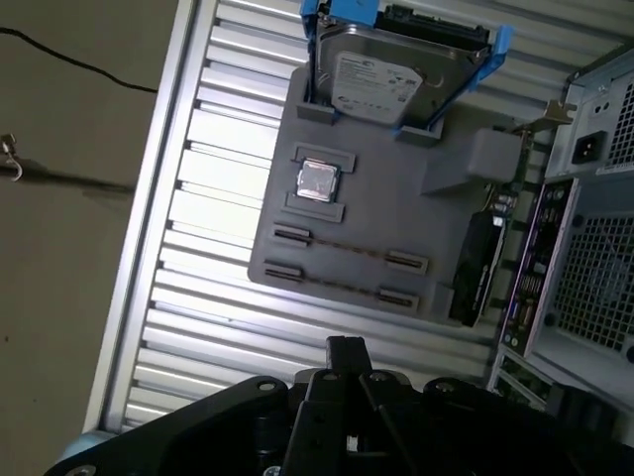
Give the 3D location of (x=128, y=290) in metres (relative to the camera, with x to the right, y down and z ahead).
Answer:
(-0.182, 0.046, 0.374)

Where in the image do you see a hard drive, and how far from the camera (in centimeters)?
(391, 80), 27.0 centimeters

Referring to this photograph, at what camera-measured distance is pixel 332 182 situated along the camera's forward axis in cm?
35.6

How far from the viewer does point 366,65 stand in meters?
0.257

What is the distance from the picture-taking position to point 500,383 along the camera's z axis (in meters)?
0.355

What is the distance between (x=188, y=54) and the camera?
14.57 inches

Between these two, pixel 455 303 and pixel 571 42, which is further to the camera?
pixel 571 42

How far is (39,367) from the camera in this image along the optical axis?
117.6cm

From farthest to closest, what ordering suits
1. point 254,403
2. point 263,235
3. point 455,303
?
1. point 263,235
2. point 455,303
3. point 254,403

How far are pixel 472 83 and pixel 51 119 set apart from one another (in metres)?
1.292

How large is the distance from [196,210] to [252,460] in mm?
301

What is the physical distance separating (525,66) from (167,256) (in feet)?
1.277

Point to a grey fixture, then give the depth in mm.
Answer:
(396, 212), 369 mm

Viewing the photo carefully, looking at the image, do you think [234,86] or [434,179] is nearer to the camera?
[434,179]

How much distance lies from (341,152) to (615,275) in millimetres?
228

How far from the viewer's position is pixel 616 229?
265 mm

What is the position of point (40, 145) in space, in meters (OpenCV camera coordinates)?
(-0.824, -0.289, 1.148)

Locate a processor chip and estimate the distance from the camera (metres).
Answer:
[317,180], 0.356 metres

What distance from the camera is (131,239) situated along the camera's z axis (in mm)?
372

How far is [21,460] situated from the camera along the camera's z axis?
3.985ft
